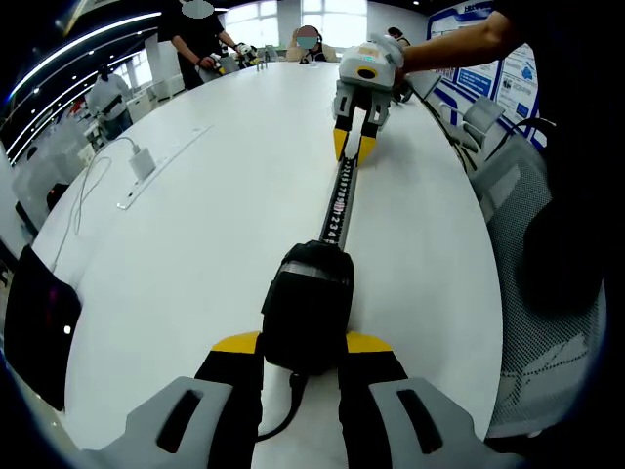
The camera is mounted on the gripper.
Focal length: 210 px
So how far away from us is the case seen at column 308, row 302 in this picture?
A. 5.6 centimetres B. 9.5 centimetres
B
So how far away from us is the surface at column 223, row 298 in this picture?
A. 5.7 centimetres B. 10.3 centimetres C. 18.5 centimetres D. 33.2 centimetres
C
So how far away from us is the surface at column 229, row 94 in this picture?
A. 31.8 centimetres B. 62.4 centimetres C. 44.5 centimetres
B
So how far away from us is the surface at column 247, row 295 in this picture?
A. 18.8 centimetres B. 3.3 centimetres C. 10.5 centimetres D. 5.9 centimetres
A
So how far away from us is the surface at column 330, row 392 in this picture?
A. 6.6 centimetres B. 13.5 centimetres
B
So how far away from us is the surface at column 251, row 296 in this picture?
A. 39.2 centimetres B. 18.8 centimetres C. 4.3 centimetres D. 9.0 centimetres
B
